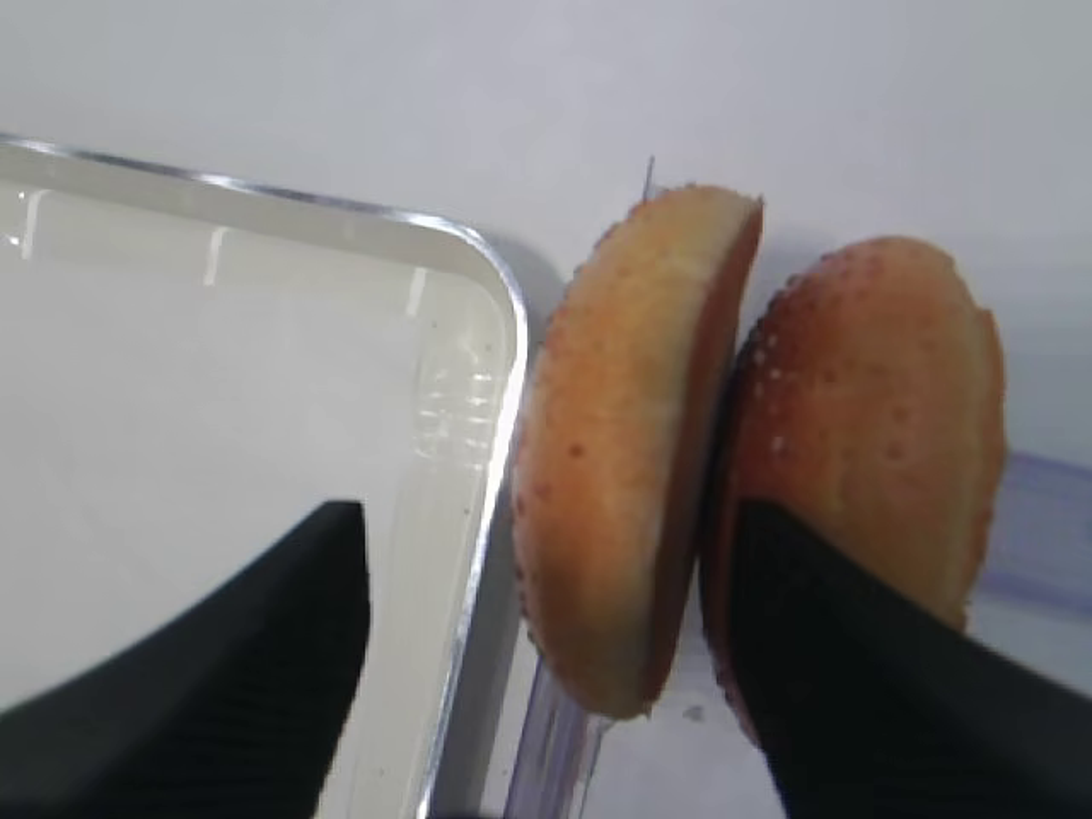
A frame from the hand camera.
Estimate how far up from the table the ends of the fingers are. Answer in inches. approximately 3.8 inches
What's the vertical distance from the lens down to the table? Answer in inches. approximately 8.5 inches
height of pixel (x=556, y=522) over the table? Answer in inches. approximately 4.0 inches
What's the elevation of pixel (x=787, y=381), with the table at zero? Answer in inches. approximately 3.2 inches
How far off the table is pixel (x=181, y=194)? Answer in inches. approximately 0.6 inches
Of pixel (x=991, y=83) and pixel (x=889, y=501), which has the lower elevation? pixel (x=991, y=83)
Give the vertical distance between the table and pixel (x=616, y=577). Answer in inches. approximately 4.1 inches
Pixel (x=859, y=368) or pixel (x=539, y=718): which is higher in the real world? pixel (x=859, y=368)
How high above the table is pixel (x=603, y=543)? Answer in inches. approximately 4.1 inches
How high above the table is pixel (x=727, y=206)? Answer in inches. approximately 3.2 inches
